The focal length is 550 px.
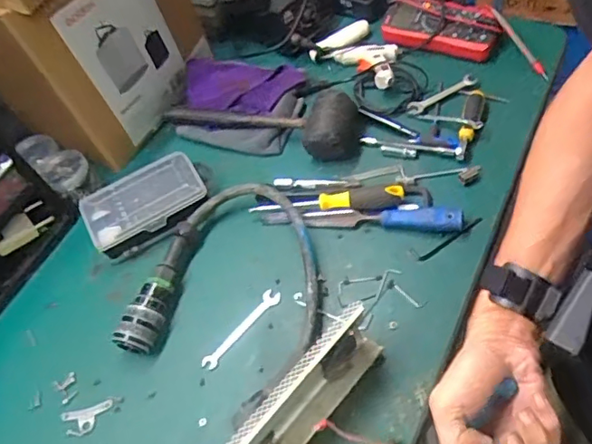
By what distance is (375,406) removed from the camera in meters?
0.610

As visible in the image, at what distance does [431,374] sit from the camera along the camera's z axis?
61.5 centimetres

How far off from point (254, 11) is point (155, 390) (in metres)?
0.572

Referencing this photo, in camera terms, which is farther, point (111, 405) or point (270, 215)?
point (270, 215)

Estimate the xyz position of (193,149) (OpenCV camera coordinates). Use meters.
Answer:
(-0.148, -0.108, 0.835)

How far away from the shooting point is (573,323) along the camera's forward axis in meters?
0.405

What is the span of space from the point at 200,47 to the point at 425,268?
0.510 m

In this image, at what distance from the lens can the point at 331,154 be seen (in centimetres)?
77.8

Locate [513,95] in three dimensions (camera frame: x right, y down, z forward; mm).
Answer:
(332, -193, 803)

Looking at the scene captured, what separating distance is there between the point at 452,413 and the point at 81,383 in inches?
18.63

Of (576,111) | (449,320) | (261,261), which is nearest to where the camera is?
(576,111)

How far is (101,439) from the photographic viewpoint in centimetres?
65.2

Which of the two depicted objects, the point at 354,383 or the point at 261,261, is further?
the point at 261,261

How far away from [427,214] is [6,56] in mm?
588

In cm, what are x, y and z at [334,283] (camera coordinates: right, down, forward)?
(5.1, 7.8, 70.3)

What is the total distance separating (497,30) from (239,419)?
680mm

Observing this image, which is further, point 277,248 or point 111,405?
point 277,248

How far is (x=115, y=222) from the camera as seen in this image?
0.755 meters

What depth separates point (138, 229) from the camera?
0.743 metres

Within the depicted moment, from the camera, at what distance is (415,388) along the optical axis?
610 millimetres

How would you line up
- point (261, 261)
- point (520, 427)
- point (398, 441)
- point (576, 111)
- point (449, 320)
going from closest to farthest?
point (520, 427) → point (576, 111) → point (398, 441) → point (449, 320) → point (261, 261)

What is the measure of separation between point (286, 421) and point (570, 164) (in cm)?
40.2

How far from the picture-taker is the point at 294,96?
85.4cm
